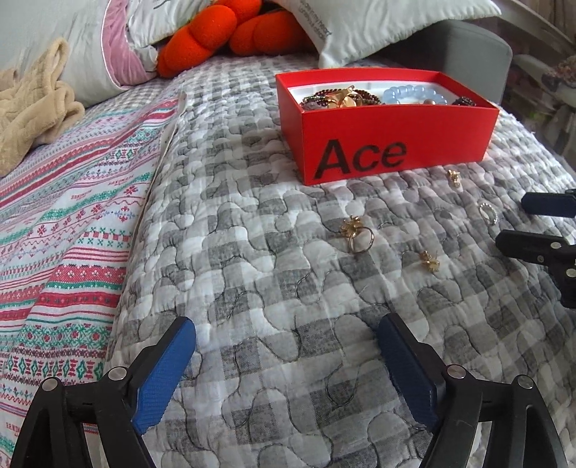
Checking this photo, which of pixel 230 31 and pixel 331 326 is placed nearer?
pixel 331 326

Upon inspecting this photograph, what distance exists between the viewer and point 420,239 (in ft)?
0.48

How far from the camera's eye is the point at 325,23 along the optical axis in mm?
352

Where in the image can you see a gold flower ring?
[356,232]

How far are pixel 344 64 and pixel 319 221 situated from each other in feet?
1.36

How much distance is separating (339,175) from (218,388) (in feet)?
0.51

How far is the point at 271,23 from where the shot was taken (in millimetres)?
467

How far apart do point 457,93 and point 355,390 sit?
0.894 feet

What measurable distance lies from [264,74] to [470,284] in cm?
46.5

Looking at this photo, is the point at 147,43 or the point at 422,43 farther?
the point at 147,43

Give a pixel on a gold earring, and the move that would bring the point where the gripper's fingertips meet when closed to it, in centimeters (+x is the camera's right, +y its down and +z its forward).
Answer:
[430, 261], offset (8.1, -2.4, 0.6)

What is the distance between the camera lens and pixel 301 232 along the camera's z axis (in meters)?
0.16

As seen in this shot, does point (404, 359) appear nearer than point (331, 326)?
Yes

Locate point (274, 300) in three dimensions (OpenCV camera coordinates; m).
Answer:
(-0.007, 0.028, 0.129)

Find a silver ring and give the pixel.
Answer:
(489, 212)

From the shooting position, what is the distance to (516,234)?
0.398 feet

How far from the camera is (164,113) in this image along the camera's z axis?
36.4 cm

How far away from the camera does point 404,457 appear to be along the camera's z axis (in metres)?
0.07

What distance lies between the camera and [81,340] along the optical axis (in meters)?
0.16

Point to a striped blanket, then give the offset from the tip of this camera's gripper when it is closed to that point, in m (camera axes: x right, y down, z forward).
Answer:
(65, 223), offset (-0.291, -0.059, 0.125)

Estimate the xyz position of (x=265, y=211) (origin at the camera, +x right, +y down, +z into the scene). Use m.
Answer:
(-0.015, -0.020, 0.170)
